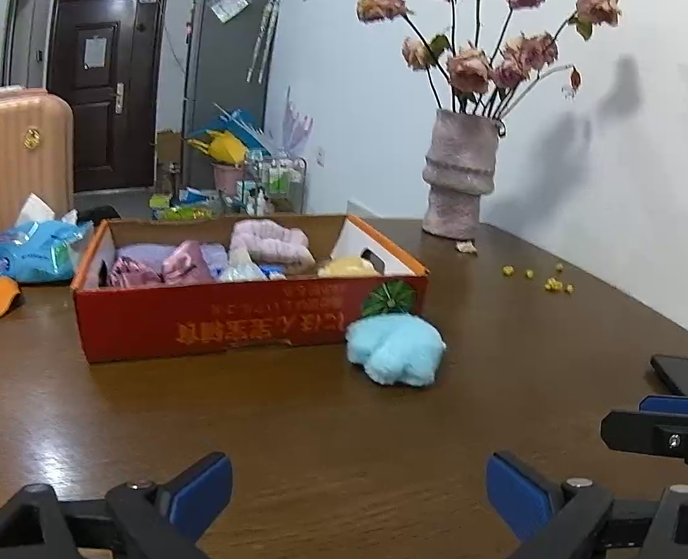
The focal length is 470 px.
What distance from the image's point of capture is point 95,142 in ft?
13.864

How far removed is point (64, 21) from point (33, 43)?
0.558 metres

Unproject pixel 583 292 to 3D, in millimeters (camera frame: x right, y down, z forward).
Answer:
(388, 11, 699)

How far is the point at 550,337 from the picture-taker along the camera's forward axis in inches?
20.66

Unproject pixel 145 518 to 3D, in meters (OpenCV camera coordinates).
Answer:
(-0.038, 0.043, 0.075)

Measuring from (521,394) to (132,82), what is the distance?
16.088 feet

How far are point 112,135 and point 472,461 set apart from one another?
194.70 inches

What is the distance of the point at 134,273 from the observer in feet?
1.479

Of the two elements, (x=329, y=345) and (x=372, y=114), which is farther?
(x=372, y=114)

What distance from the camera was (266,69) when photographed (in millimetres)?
3038

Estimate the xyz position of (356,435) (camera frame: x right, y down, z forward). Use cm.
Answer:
(0.8, 11.2, 32.8)

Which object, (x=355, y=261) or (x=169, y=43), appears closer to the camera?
(x=355, y=261)

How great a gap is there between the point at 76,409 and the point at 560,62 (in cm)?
100.1

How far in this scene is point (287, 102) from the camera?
2646 millimetres

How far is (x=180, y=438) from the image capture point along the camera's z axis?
0.993ft

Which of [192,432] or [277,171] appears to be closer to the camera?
[192,432]

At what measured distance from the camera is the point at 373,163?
1690mm

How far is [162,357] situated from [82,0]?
4988 mm

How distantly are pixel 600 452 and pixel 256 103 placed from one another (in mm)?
3214

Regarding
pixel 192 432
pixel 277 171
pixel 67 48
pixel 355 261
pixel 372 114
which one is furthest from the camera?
pixel 67 48

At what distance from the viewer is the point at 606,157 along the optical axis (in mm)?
768

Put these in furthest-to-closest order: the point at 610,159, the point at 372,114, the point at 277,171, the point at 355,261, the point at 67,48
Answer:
the point at 67,48, the point at 277,171, the point at 372,114, the point at 610,159, the point at 355,261

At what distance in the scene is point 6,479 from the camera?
0.232 m
